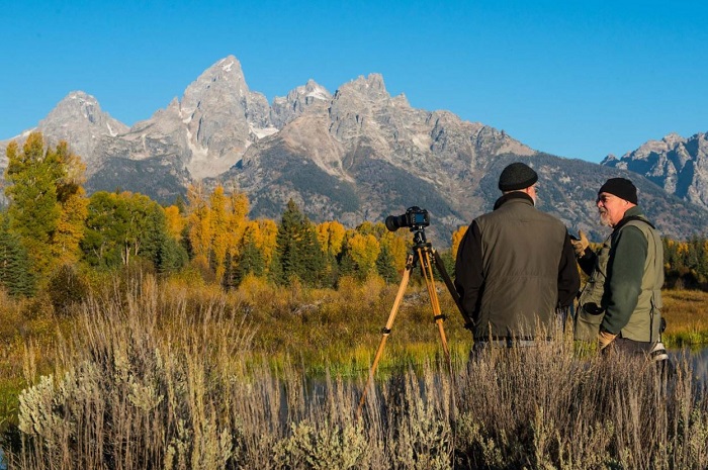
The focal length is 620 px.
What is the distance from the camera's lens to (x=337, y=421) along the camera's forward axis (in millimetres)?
3379

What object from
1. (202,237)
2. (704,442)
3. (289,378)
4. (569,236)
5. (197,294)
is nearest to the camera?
(704,442)

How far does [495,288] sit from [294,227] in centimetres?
5551

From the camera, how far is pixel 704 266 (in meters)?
65.6

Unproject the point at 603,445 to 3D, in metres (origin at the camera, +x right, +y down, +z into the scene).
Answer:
(1.16, 0.98, 2.90)

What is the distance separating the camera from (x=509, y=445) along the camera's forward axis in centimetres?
334

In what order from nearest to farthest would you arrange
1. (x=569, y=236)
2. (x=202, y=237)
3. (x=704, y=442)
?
(x=704, y=442)
(x=569, y=236)
(x=202, y=237)

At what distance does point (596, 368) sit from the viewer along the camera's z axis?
4.04 metres

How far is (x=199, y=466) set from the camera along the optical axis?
2889 mm

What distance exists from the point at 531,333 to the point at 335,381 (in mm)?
6269

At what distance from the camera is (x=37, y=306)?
15086mm

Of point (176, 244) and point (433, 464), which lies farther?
point (176, 244)

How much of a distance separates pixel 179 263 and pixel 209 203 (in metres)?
7.89

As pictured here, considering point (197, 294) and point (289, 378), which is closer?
point (289, 378)

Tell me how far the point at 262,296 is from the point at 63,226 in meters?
18.9

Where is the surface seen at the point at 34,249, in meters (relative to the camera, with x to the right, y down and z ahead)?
(-16.25, 0.72, 31.72)

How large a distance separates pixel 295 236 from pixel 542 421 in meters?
56.7

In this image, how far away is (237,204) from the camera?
5416 centimetres

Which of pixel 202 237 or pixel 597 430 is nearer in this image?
pixel 597 430

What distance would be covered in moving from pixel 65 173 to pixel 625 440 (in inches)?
1442

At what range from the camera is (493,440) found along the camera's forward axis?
3381 mm

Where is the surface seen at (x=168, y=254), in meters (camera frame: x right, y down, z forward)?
(-15.78, 1.63, 52.97)

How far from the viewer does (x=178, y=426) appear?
3.22 meters
